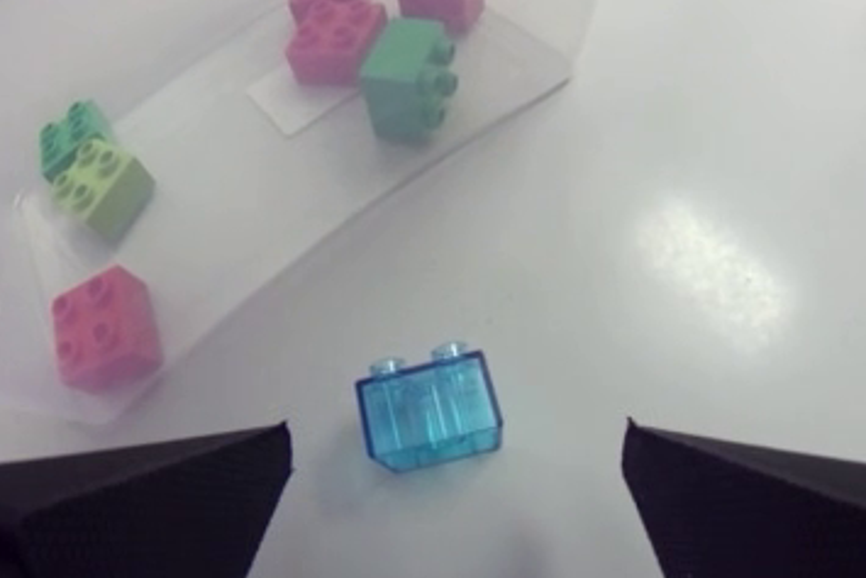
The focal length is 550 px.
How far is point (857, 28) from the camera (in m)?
0.216
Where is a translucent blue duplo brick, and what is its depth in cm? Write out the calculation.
Pixel: (435, 410)
Opposite edges: (362, 423), (493, 393)
Size in pixels = √((493 - 362)² + (423 - 393)²) = 134 px
Physical size ≈ 3.1 cm
Depth = focal length × physical size / size in pixels = 550 × 3.1 / 134 = 12.7 cm
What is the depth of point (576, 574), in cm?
13.4
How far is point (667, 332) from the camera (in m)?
0.159
